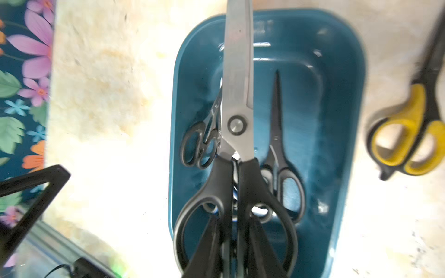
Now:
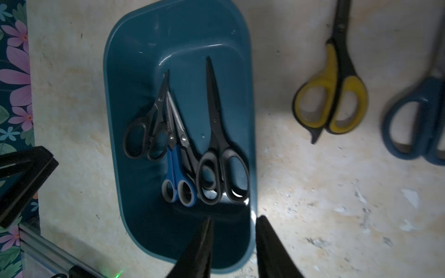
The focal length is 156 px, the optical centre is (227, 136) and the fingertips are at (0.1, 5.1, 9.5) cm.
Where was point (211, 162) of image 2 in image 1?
[265, 179]
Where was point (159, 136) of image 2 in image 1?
[209, 143]
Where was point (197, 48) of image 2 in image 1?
[267, 60]
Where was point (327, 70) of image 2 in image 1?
[413, 110]
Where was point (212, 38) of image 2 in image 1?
[287, 52]
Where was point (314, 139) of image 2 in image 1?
[385, 176]
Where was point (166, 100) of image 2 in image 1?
[220, 107]
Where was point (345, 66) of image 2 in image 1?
[432, 109]
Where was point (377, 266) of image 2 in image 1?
out of view
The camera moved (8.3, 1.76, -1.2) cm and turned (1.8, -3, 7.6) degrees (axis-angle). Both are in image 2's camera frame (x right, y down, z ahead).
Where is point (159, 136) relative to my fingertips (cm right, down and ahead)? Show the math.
Match in image 1: (209, 143)
Lens distortion: small
With the camera's turn undone = (209, 143) rotated by (-1.8, 3, -7.6) degrees = (219, 150)
Shift in x = 219 − 159 = 60 px
Pixels from centre = 219 − 227 = -8 px
Depth = (focal length × move right − pixels from centre × move ahead) ÷ shift = (156 × 8.3 − (-8) × (-1.2)) ÷ 60 = (1294.8 − 9.6) ÷ 60 = 1285.2 ÷ 60 = 21.4 cm
Right of the camera = (x − centre x) × depth ÷ focal length = (159 − 227) × 21.4 ÷ 156 = -9.3 cm
Down from the camera = (y − centre y) × depth ÷ focal length = (136 − 136) × 21.4 ÷ 156 = 0.0 cm
From the fingertips = (right, down, depth) − fingertips = (-9.3, 0.0, 21.4) − (0.1, 5.1, 9.5) = (-9.4, -5.1, 11.9) cm
Between the fingers? no
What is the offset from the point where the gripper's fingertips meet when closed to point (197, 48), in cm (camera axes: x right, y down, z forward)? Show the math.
Match in image 1: (267, 60)
Lens distortion: small
With the camera's turn undone = (267, 60) rotated by (-1.8, 3, -7.6) degrees = (265, 60)
Shift in x = 265 − 197 = 68 px
Pixels from centre = 265 − 227 = 38 px
Depth = (focal length × move right − pixels from centre × move ahead) ÷ shift = (156 × 8.3 − 38 × (-1.2)) ÷ 68 = (1294.8 − (-45.6)) ÷ 68 = 1340.4 ÷ 68 = 19.7 cm
Right of the camera ≈ -3.8 cm
Down from the camera ≈ -10.3 cm
From the fingertips = (right, down, depth) − fingertips = (-3.8, -10.3, 19.7) − (0.1, 5.1, 9.5) = (-3.9, -15.4, 10.2) cm
Between the fingers? no
